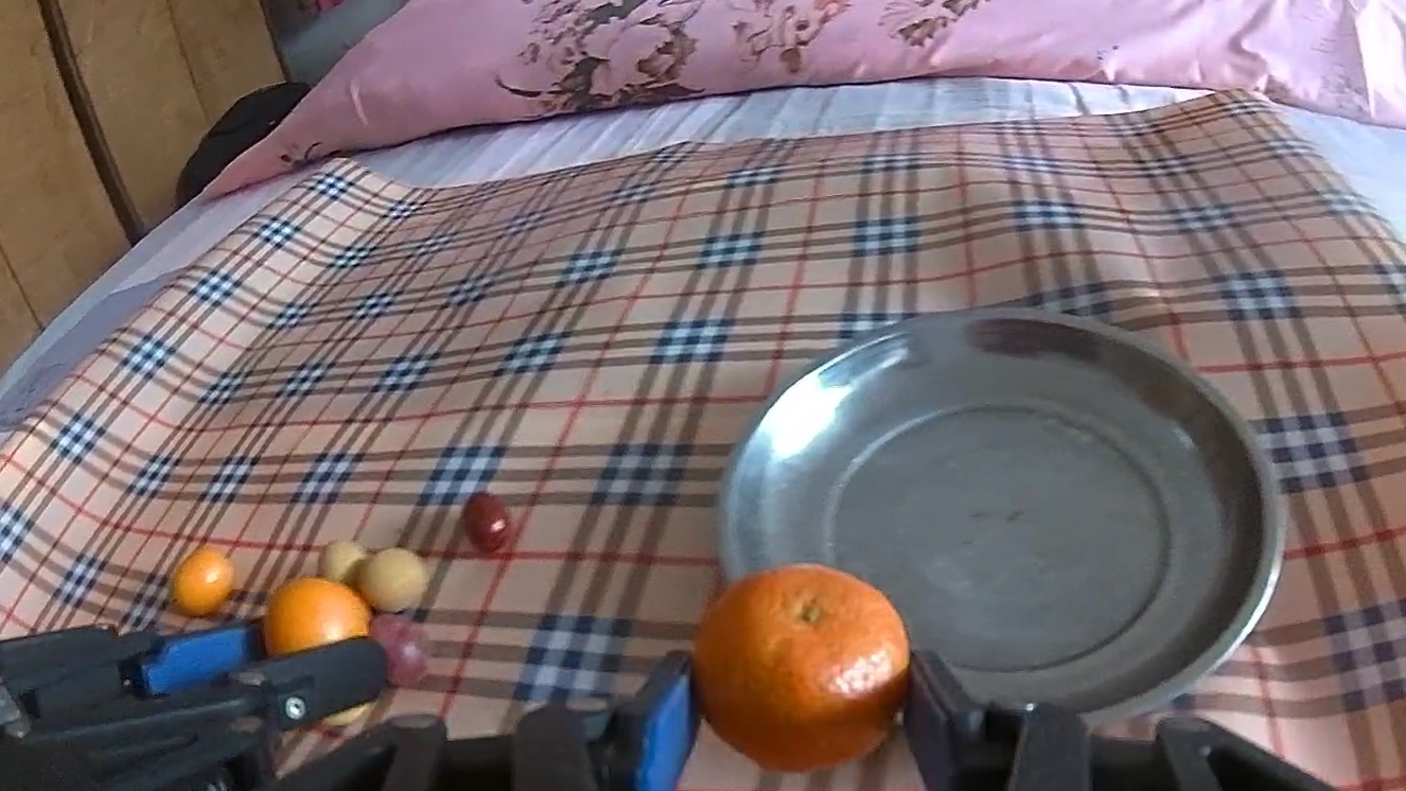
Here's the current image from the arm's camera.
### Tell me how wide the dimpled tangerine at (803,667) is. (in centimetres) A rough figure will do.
4 cm

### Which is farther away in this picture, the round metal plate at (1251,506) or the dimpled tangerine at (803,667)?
the round metal plate

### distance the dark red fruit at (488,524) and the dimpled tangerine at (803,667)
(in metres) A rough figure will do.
0.24 m

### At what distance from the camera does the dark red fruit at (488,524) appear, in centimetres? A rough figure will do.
32 cm

